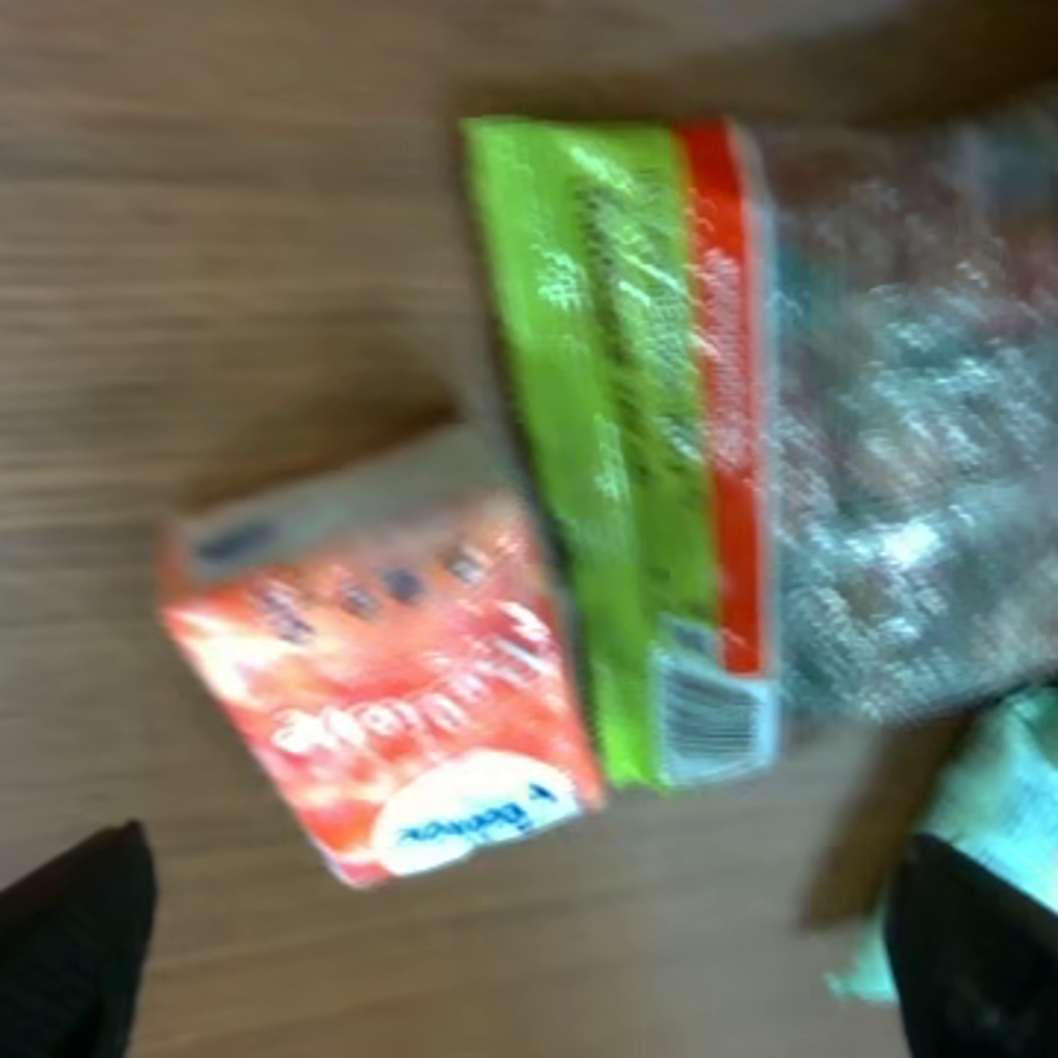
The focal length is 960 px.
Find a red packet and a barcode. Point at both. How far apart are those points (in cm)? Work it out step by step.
Red packet: pixel (357, 586), depth ≈ 14.1 cm
Barcode: pixel (715, 706), depth ≈ 17.9 cm
Gap in the image plane ≈ 6.6 cm
Depth gap = 17.9 - 14.1 = 3.8 cm
Straight-line distance = √(gap in the image plane² + depth gap²) = √(6.6² + 3.8²) = 7.6 cm
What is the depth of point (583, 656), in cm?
18.7
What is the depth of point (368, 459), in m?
0.15
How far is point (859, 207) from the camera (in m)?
0.12
